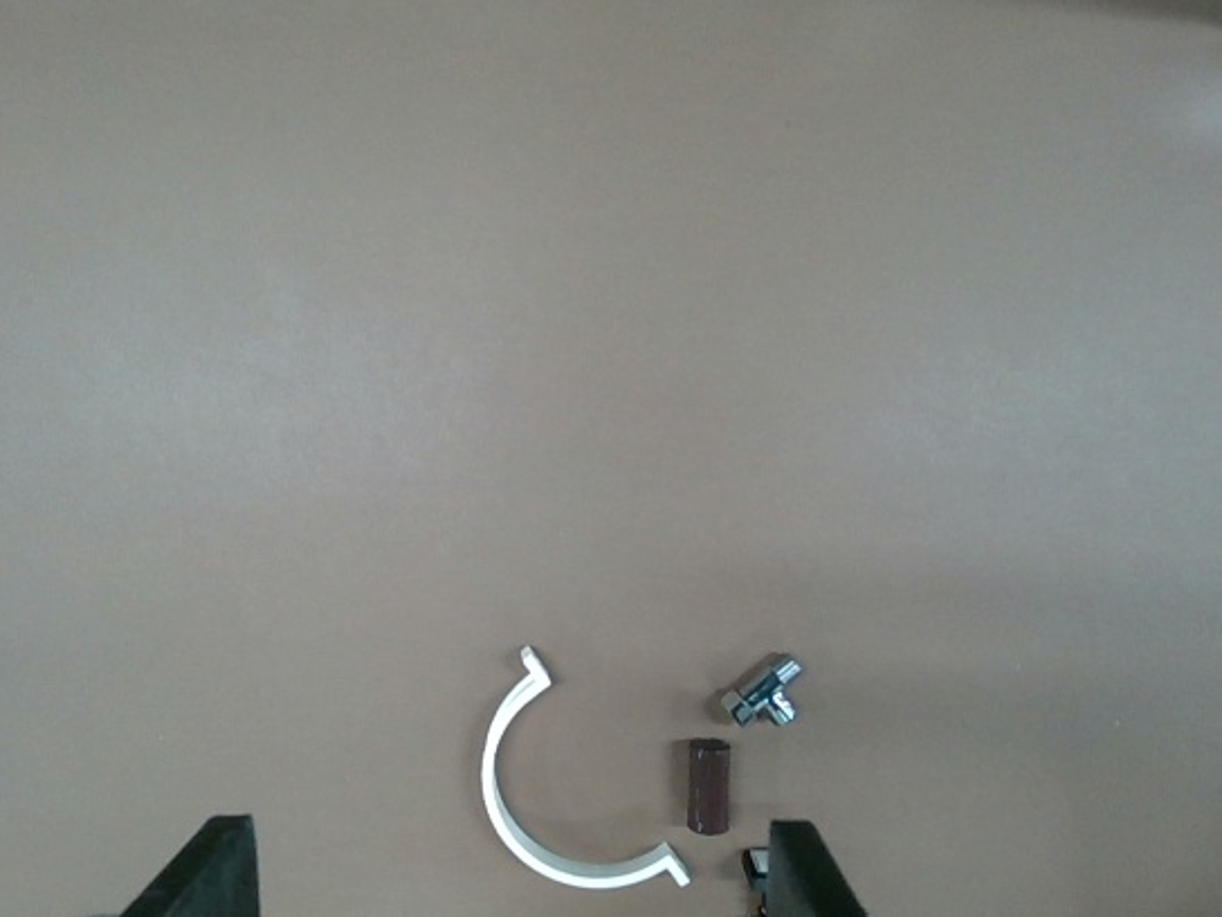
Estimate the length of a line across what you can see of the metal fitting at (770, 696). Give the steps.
True size ≈ 5.6 cm
Edge pixels: (738, 723), (801, 671)
Apparent size = √((801 − 738)² + (723 − 671)²) = 82 px
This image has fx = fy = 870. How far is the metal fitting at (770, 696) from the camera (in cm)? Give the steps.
Distance from the camera = focal length × true size ÷ apparent size = 870 × 5.6 ÷ 82 = 59.4 cm
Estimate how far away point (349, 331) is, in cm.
59.3
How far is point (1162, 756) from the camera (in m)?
0.635
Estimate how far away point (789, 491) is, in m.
0.610
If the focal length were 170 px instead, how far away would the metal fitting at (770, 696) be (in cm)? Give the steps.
Distance from the camera = focal length × true size ÷ apparent size = 170 × 5.6 ÷ 82 = 11.6 cm
